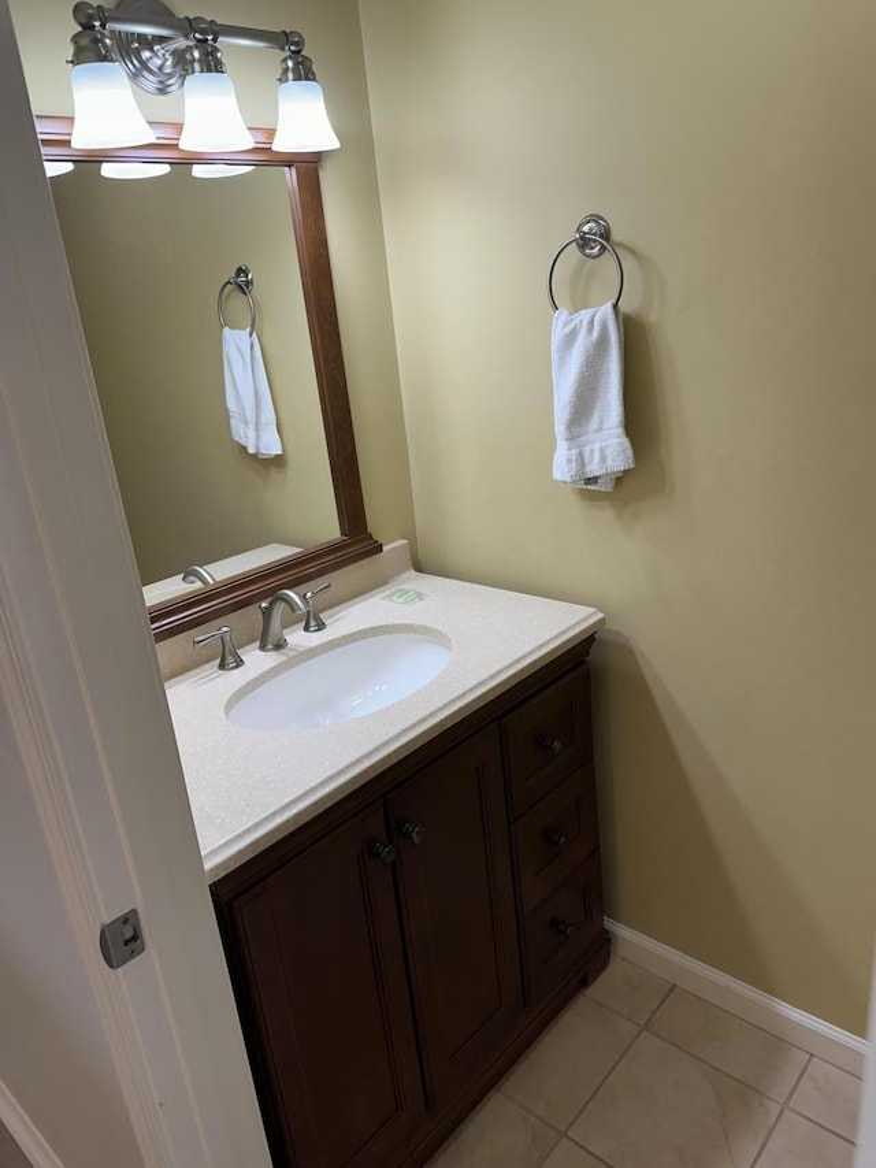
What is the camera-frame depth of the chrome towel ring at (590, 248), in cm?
155.6
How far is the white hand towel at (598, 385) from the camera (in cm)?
160.4
